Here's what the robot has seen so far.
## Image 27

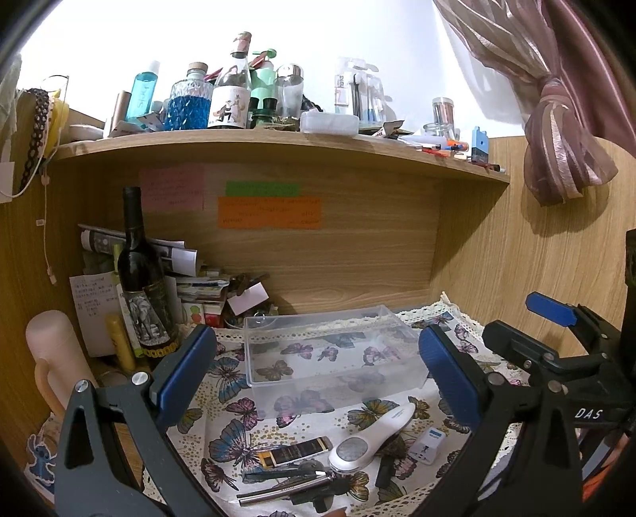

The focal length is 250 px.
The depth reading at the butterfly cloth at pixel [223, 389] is 296 mm.
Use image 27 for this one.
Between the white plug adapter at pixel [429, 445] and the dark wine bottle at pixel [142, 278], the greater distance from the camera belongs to the dark wine bottle.
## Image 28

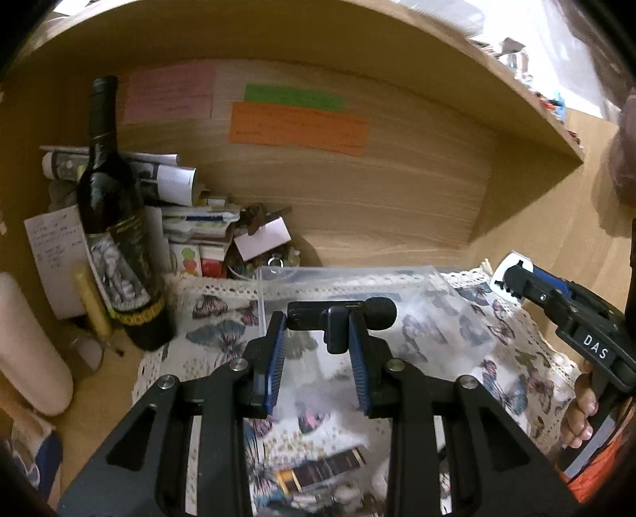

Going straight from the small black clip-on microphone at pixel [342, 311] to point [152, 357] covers 238 mm.
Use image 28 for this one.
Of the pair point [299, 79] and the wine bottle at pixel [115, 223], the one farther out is point [299, 79].
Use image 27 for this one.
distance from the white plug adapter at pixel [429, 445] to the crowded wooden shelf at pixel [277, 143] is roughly 402 mm
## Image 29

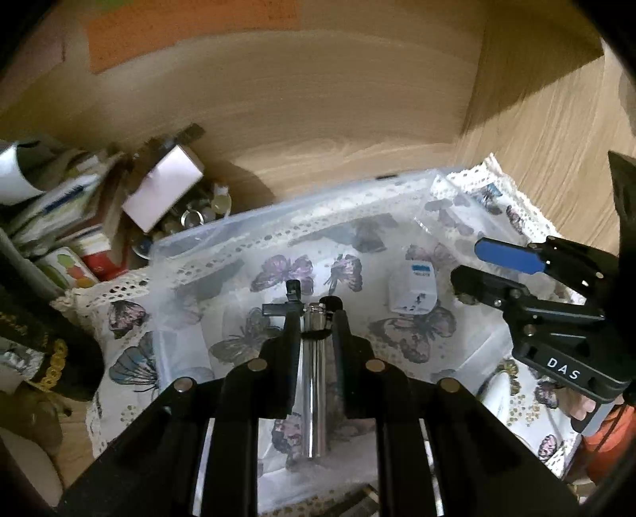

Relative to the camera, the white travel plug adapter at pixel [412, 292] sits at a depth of 165 mm.
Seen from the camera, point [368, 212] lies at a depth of 268 mm.
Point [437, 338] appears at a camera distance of 177 mm.
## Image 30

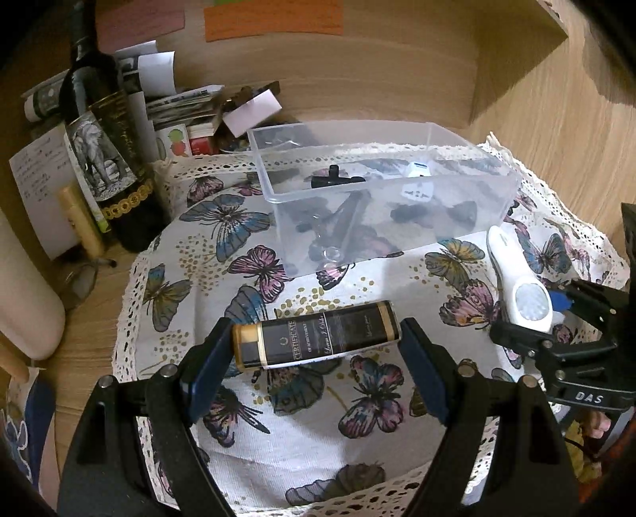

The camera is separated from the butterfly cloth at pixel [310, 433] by 107 mm.
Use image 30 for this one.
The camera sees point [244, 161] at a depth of 269 mm.
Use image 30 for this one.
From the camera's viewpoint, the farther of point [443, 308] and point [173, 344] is point [443, 308].
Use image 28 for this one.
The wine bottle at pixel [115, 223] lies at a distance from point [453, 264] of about 629 mm.
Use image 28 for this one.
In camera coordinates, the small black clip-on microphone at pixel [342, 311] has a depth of 117 mm.
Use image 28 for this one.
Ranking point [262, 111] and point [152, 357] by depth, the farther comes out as point [262, 111].
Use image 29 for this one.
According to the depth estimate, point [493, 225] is 275 mm from the camera.
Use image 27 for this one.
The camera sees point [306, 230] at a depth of 497 mm.
